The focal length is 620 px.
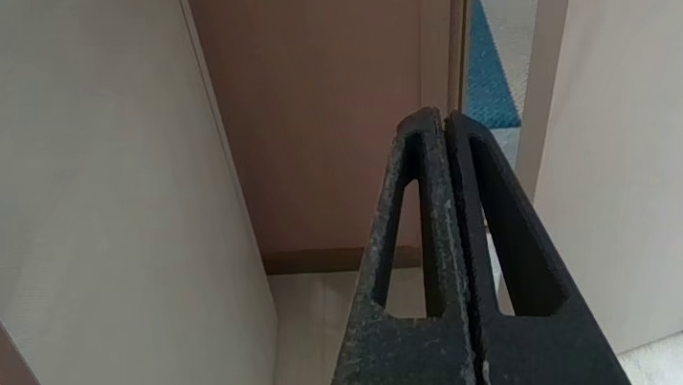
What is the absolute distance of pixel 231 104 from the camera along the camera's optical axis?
2.756 feet

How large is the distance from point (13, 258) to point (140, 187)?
0.169 m

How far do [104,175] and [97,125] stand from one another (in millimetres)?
33

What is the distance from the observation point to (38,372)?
1.095 ft

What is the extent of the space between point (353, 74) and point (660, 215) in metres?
0.414

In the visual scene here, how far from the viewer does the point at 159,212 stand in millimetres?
523

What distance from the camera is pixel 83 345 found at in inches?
15.06

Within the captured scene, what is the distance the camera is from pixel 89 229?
1.309 feet

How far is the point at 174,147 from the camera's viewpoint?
1.879 feet

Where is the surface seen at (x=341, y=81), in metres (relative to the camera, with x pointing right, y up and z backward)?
(0.001, 0.150, -0.828)

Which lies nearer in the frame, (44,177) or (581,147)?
(44,177)

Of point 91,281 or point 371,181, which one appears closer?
point 91,281

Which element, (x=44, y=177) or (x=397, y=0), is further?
(x=397, y=0)

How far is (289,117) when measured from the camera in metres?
0.863

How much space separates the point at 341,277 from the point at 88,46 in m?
0.662

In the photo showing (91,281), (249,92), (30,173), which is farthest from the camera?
(249,92)

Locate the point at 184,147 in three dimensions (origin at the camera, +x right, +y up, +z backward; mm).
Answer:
(-148, 43, -598)

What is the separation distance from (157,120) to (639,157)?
43.5cm

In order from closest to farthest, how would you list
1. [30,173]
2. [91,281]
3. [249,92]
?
[30,173]
[91,281]
[249,92]

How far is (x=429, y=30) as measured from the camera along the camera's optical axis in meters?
0.749

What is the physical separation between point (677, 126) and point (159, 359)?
19.17 inches

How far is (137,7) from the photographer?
1.649 ft

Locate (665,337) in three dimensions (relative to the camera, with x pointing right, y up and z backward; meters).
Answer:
(0.459, -0.205, -0.854)
